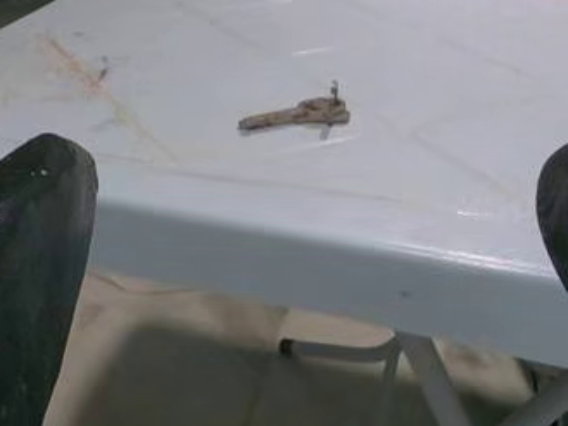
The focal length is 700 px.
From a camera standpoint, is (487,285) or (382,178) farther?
(382,178)

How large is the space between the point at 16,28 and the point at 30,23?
1.2cm

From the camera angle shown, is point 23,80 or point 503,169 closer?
point 503,169

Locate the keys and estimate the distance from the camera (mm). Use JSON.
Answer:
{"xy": [296, 112], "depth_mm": 361}

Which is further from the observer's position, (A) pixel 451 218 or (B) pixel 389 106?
(B) pixel 389 106

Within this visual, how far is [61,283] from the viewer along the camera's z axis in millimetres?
88

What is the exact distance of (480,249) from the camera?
26.9cm

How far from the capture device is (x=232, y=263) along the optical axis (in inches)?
11.43

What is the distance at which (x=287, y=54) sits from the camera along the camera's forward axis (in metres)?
0.441

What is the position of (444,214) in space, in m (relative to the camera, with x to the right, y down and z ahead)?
(0.065, 0.000, 0.290)

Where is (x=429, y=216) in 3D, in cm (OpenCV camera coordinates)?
(5.8, 0.1, 28.9)

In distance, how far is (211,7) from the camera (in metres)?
0.529

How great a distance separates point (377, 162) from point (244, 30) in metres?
0.203

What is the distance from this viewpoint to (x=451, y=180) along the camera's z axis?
313 millimetres

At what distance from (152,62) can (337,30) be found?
0.136m

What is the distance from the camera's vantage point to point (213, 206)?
0.964 feet

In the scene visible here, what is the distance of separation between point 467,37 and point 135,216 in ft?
0.928

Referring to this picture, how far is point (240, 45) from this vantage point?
45.7 centimetres
